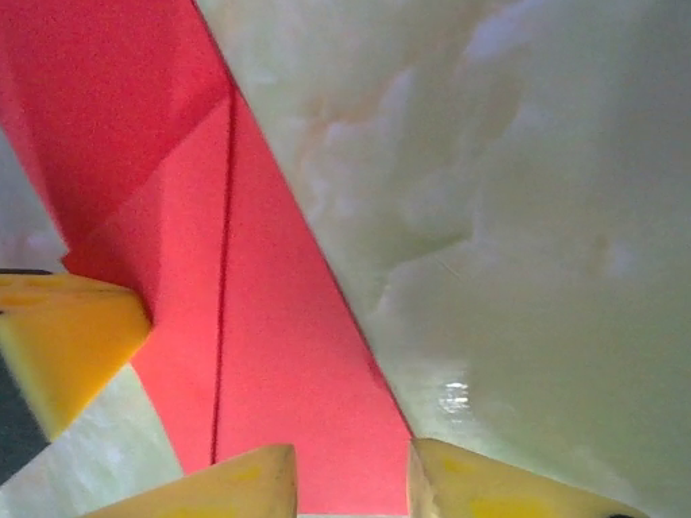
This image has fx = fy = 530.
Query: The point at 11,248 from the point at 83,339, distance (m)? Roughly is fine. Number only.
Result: 0.09
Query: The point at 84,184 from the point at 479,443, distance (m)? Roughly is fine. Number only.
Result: 0.13
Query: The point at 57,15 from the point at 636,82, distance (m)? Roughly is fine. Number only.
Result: 0.14
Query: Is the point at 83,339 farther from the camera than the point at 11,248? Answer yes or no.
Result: no
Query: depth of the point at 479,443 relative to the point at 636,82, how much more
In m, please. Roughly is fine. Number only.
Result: 0.03
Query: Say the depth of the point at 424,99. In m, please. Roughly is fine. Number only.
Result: 0.08
